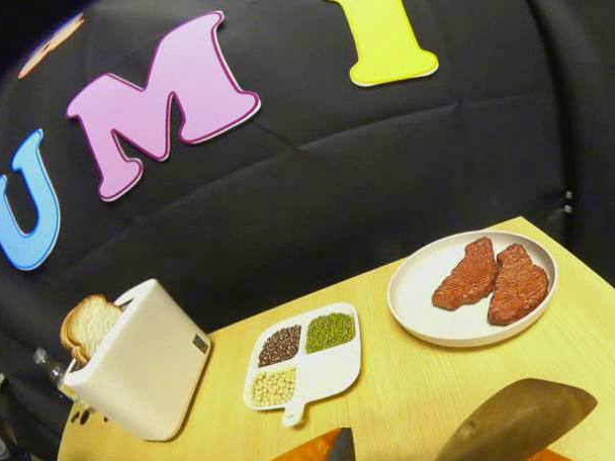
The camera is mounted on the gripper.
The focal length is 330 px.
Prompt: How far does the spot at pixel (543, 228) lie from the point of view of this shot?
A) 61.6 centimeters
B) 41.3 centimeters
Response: A

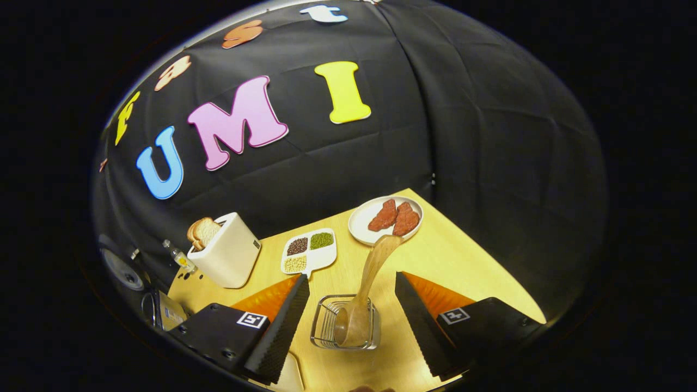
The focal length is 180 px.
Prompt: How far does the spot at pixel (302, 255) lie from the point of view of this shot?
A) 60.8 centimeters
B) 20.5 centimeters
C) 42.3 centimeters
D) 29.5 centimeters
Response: C

